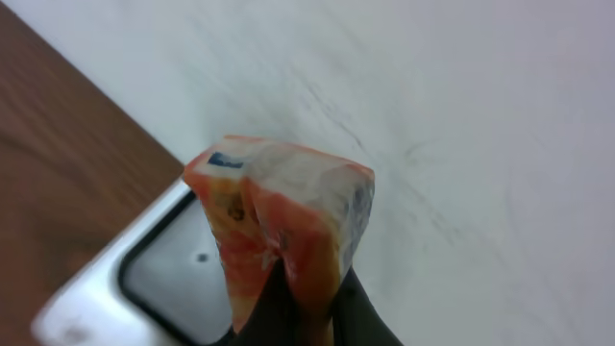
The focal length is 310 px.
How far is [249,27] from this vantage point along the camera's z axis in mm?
153

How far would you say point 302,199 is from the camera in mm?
78

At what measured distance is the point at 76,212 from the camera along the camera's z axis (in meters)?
0.203

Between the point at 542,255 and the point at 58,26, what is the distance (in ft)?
1.052

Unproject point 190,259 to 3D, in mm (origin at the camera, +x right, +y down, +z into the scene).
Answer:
(-58, 45, 158)

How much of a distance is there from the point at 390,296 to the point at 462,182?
0.114 m

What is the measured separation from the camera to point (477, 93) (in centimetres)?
13.2

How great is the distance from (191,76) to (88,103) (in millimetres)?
115

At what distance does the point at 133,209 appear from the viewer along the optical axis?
0.740 feet

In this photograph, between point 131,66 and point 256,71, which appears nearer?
point 256,71

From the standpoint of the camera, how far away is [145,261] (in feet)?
0.488

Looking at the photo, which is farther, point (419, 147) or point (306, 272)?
point (419, 147)

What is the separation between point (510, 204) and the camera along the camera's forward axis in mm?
153

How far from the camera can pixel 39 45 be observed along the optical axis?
236 millimetres

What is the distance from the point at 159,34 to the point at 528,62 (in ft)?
0.597

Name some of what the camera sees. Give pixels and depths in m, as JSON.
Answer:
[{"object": "scanner", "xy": [168, 280], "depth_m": 0.152}, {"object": "orange packet", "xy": [280, 226], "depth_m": 0.078}]

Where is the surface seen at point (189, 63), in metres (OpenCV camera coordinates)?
(-0.066, -0.062, 0.179)

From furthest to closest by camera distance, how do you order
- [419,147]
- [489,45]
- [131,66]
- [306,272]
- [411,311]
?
[411,311]
[131,66]
[419,147]
[489,45]
[306,272]
